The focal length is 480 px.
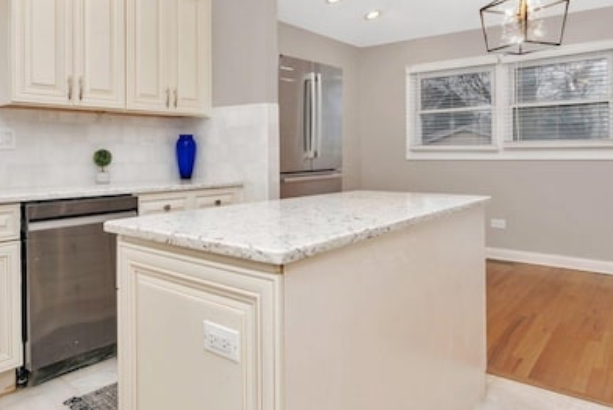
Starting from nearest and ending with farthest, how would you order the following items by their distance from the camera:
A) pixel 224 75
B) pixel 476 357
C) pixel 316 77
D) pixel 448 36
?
pixel 476 357
pixel 224 75
pixel 316 77
pixel 448 36

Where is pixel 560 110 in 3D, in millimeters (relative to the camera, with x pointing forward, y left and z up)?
(4756, -2358, 908)

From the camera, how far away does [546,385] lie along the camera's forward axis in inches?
101

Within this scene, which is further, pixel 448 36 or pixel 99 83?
pixel 448 36

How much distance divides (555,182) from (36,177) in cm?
442

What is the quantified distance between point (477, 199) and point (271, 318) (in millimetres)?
1406

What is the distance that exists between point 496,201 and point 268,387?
4494 mm

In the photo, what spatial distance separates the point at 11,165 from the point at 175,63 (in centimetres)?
123

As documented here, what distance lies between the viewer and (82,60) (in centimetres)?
260

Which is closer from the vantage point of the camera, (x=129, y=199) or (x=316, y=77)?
(x=129, y=199)

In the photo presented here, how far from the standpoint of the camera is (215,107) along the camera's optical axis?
346 centimetres

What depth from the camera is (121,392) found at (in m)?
1.48

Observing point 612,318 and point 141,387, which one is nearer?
point 141,387

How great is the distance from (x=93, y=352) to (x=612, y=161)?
4.44 m

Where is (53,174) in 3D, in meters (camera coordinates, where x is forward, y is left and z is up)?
(2.82, 1.58, 0.19)

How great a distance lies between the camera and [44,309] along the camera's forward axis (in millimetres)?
2251

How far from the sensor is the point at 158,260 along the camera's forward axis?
4.28 feet

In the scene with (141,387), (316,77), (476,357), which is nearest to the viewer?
(141,387)

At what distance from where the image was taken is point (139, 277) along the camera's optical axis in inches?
54.0

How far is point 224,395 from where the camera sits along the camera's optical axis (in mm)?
1192

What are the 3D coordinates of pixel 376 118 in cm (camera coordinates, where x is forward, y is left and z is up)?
(570, -79, 103)

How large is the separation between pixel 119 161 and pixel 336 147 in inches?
79.8

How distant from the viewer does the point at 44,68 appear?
243 centimetres
